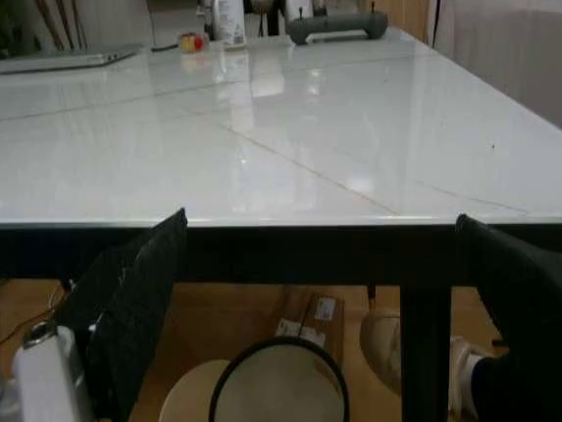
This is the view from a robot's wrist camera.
Is the spot at pixel column 185, row 170 in excess of 40cm from the lens? -> No.
What's the camera depth reading for the spot at pixel column 27, row 120? -> The spot at pixel column 27, row 120 is at a depth of 42.3cm.
Is the spot at pixel column 262, row 364 nearer to the point the photo was taken from than the spot at pixel column 375, row 109? -> No.
